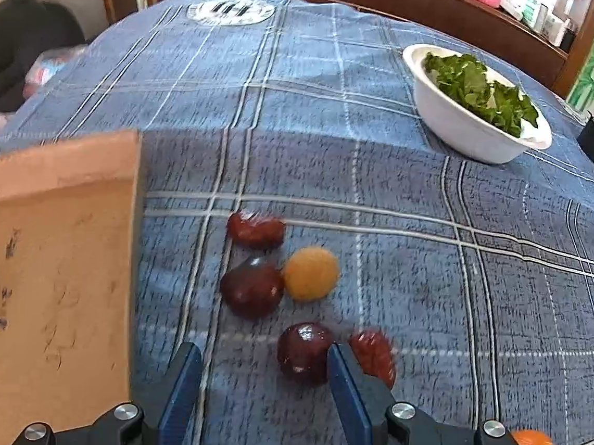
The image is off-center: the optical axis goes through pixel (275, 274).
> Give me the signed offset of the dark plum from the camera along each of the axes x right, y down, z forward, in cm.
(1.8, 3.6, 12.9)
> How many cm is the wrinkled red date from the camera along each axis? The axes are x right, y down, z forward; give signed x, y, z.
(4.9, 3.9, 12.9)
